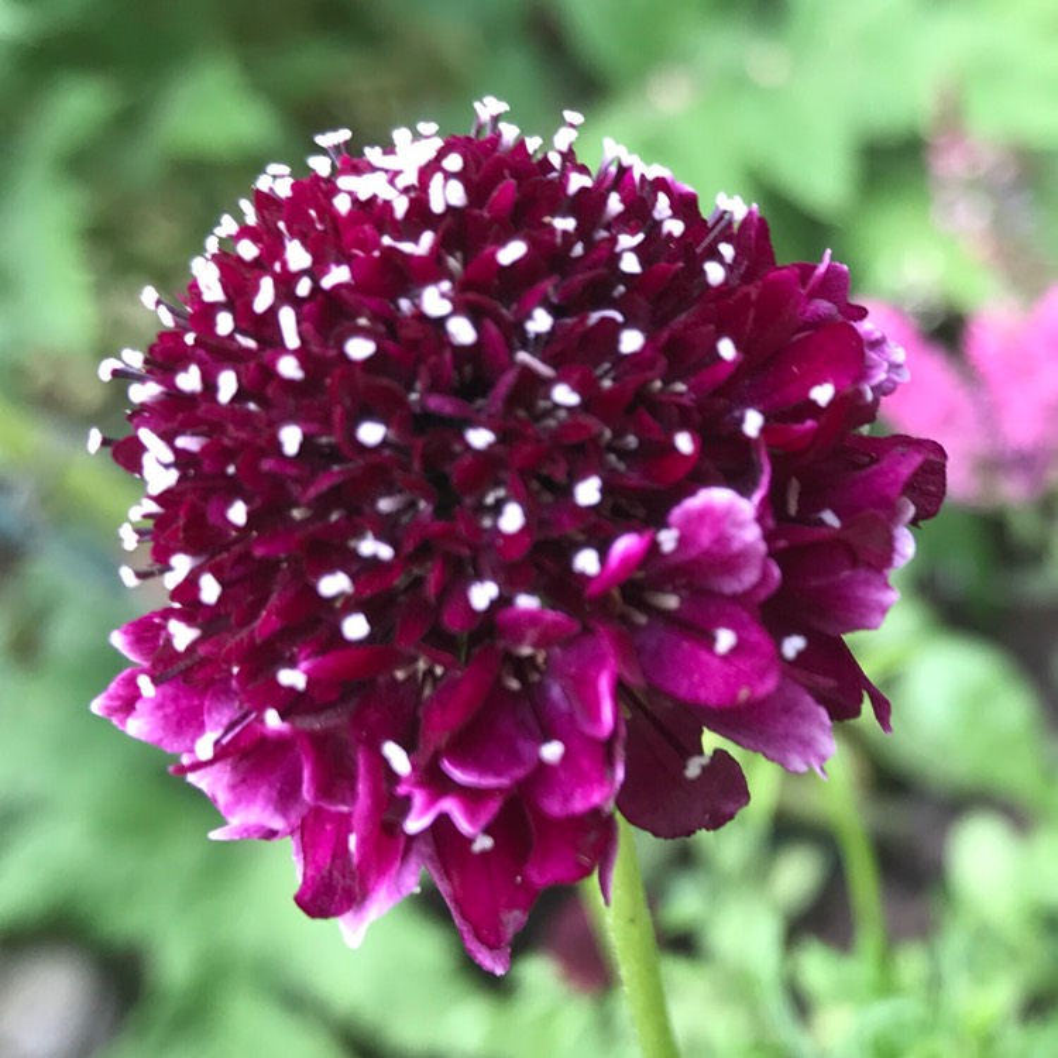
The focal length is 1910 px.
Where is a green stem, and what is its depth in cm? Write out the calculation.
Pixel: (858, 862)
Edges: (838, 749), (880, 975)
Span in pixels = √((880 − 838)² + (975 − 749)²) = 230 px
Real span ≈ 2.1 cm
Distance from the camera = focal length × real span / span in pixels = 1910 × 2.1 / 230 = 17.4 cm
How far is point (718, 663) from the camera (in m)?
0.10
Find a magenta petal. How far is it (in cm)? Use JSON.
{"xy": [484, 886], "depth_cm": 10.7}
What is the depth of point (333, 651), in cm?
10.7
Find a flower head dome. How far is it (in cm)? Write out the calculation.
Pixel: (502, 517)
Edges: (157, 742), (841, 291)
Span in pixels = √((841 − 157)² + (742 − 291)²) = 819 px
Real span ≈ 4.6 cm
Distance from the camera = focal length × real span / span in pixels = 1910 × 4.6 / 819 = 10.7 cm
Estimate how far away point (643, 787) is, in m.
0.11
